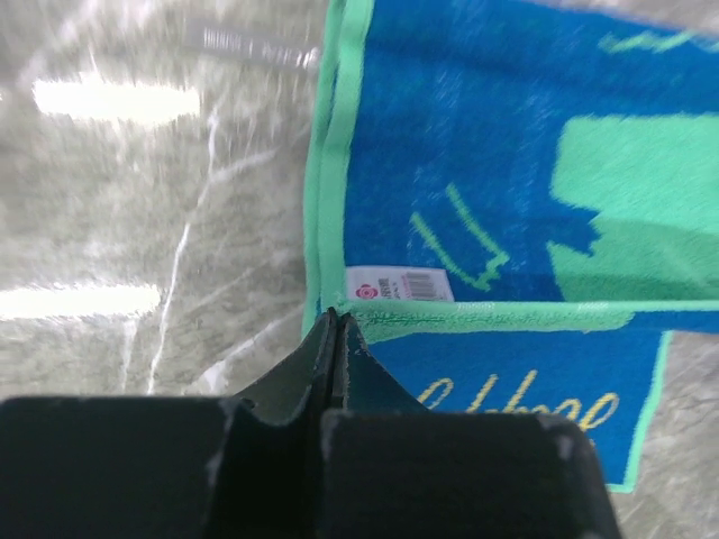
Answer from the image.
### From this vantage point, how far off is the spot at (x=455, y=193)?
The spot at (x=455, y=193) sits about 22.1 cm away.

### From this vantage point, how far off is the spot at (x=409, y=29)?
The spot at (x=409, y=29) sits about 19.0 cm away.

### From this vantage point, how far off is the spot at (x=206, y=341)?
The spot at (x=206, y=341) sits about 20.4 cm away.

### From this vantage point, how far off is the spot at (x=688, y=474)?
The spot at (x=688, y=474) sits about 35.0 cm away.

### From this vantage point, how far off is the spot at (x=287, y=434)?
The spot at (x=287, y=434) sits about 4.5 cm away.

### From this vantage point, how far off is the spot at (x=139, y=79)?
The spot at (x=139, y=79) sits about 16.7 cm away.

